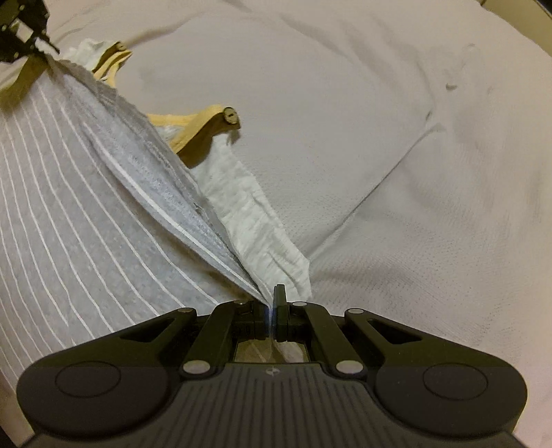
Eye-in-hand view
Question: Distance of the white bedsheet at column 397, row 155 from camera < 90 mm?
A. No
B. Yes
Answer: A

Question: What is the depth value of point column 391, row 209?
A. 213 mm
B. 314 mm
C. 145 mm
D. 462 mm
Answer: A

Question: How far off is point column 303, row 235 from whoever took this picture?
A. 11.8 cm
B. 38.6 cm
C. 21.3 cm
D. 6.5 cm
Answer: C

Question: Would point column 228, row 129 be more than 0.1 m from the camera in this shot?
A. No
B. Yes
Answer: B

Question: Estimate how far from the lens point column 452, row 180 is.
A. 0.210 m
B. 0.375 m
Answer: A

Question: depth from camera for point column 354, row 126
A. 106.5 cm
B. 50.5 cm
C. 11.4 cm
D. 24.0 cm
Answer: D

